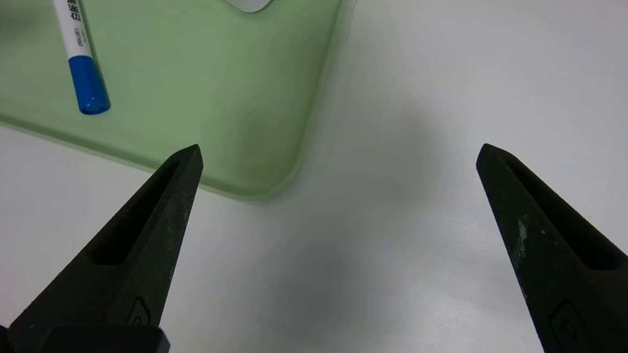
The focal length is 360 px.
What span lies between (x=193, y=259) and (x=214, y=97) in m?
0.11

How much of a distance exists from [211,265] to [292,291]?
5.5cm

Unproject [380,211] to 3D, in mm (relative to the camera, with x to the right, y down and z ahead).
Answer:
(39, 21, 212)

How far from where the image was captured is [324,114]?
221mm

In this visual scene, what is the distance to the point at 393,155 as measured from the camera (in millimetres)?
212

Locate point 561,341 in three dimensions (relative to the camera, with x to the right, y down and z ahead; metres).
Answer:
(0.052, 0.035, 0.076)

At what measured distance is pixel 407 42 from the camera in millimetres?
214

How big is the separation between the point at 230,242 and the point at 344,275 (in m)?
0.07

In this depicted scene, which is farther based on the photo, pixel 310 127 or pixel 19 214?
pixel 19 214

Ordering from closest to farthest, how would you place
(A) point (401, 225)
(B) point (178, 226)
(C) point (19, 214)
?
(B) point (178, 226) → (A) point (401, 225) → (C) point (19, 214)

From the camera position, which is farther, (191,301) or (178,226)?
(191,301)

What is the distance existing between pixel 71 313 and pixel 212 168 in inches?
6.89

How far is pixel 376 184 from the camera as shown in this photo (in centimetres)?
21.3

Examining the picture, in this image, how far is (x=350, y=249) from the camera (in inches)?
8.42

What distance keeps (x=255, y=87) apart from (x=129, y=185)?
4.38 inches

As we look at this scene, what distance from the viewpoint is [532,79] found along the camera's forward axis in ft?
0.66

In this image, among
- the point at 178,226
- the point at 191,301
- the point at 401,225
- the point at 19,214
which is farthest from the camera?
the point at 19,214

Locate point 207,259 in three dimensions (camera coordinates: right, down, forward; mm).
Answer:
(-69, 54, 231)

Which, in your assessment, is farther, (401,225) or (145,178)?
(145,178)

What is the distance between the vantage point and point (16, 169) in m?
0.26

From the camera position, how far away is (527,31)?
202mm

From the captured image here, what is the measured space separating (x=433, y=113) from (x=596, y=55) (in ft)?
0.30

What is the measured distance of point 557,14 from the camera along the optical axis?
7.86 inches
